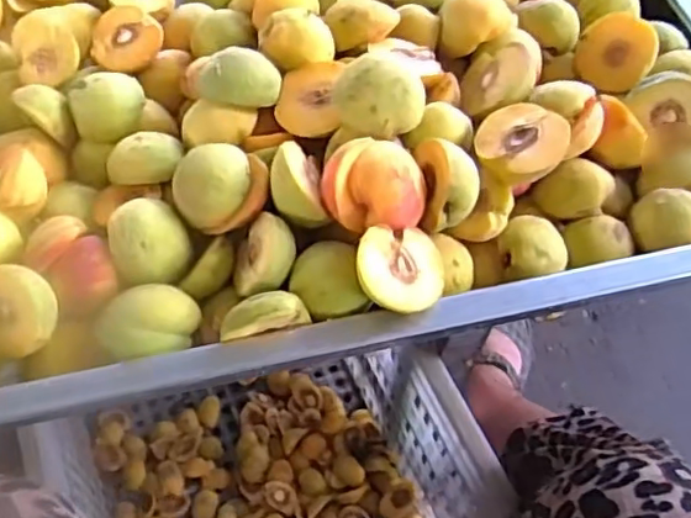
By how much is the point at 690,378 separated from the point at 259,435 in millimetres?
584

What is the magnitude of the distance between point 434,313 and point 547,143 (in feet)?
0.474

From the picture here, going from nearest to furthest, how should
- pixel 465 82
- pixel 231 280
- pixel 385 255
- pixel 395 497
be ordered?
pixel 385 255 < pixel 231 280 < pixel 465 82 < pixel 395 497

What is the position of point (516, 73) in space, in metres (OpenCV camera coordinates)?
(0.130, -0.141, 0.564)

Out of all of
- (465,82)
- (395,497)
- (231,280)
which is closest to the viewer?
(231,280)

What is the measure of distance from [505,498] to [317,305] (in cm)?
24.8

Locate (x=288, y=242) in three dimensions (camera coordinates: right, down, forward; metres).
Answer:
(-0.038, -0.011, 0.477)

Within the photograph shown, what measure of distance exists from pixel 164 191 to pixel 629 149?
0.355 metres

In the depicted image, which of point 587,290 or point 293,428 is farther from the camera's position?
point 293,428

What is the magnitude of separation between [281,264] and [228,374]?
0.080 meters

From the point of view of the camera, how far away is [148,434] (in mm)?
881

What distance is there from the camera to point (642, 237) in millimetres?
548

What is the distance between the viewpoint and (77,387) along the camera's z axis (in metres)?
0.440

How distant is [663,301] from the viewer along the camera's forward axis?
1049 mm

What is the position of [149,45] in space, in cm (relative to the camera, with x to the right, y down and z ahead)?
(-16.4, -17.9, 60.1)

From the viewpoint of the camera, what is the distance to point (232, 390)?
91.2cm

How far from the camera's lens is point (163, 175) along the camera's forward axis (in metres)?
0.520

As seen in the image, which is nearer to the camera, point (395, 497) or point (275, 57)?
point (275, 57)

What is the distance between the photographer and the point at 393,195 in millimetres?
473

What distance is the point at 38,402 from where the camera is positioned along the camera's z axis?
17.21 inches

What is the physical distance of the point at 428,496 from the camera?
30.63 inches

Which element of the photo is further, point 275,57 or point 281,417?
point 281,417

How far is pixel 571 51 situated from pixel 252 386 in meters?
0.532
